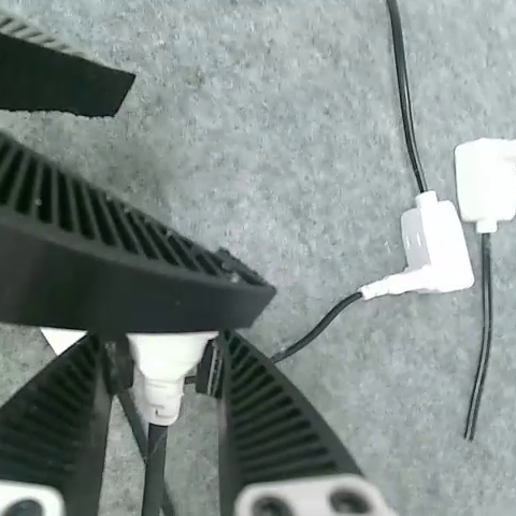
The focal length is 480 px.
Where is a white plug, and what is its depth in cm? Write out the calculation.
Position in the image: (488, 161)
Opposite edges: (491, 138), (493, 231)
Apparent size = sqrt((493 - 491)^2 + (231 - 138)^2) = 93 px
True size: about 5.6 cm
Distance = focal length * true size / apparent size = 480 * 5.6 / 93 = 28.9 cm
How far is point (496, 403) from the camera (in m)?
0.298
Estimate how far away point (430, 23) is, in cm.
30.2
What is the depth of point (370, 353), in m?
0.269
